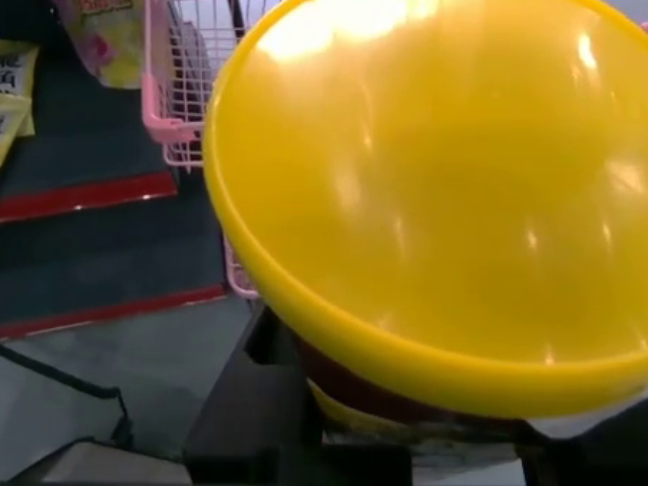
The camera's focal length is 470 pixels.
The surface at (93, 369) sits one hundred seventeen centimetres from the camera.
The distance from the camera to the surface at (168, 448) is one hundred ten centimetres.
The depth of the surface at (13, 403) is one hundred fourteen centimetres.
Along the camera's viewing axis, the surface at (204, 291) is one hundred thirteen centimetres out.
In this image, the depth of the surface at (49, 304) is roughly one hundred ten centimetres.
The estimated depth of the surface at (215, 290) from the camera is one hundred thirteen centimetres.
